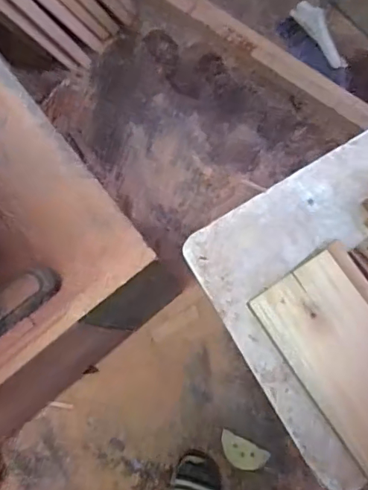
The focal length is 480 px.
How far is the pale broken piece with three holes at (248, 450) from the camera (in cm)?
114.7
